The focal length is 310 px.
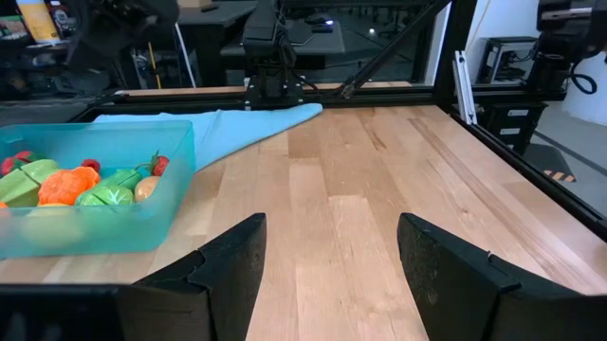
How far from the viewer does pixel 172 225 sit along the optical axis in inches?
13.44

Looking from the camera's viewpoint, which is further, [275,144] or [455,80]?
[455,80]

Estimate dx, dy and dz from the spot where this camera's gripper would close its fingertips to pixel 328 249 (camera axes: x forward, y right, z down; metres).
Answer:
(0.200, 0.012, 0.058)

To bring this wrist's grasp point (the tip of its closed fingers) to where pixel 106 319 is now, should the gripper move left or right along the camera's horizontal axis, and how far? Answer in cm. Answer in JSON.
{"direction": "left", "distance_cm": 3.3}

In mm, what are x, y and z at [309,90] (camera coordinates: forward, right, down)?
(665, 7, -180)

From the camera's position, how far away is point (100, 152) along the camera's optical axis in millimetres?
434

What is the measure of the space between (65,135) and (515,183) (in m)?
0.62

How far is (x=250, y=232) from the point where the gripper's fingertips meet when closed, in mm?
34

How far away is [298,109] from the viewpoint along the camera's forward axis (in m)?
0.61

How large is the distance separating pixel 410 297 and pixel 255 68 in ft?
1.67

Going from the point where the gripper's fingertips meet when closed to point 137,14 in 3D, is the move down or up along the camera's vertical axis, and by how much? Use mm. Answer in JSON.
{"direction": "up", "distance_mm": 186}

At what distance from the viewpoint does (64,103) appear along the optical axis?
2.99m

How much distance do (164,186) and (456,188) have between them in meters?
0.35

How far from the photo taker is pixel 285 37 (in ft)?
1.87

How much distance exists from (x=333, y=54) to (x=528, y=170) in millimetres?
582

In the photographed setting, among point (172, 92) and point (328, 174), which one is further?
point (172, 92)

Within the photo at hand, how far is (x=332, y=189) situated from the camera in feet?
1.30

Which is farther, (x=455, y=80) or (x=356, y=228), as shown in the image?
(x=455, y=80)

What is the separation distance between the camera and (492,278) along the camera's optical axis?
0.204 ft

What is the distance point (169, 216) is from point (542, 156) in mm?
2442

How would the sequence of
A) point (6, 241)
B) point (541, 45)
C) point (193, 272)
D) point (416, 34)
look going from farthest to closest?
point (541, 45) > point (416, 34) > point (6, 241) > point (193, 272)

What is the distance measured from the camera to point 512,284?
0.198ft

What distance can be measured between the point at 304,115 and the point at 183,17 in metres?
0.54

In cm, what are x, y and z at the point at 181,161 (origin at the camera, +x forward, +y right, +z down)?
(36.6, -14.9, -1.4)

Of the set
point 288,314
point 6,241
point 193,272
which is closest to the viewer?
point 193,272

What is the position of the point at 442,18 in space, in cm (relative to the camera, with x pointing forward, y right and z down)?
(66.6, 29.8, -34.0)

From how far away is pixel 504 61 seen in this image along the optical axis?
9.630 ft
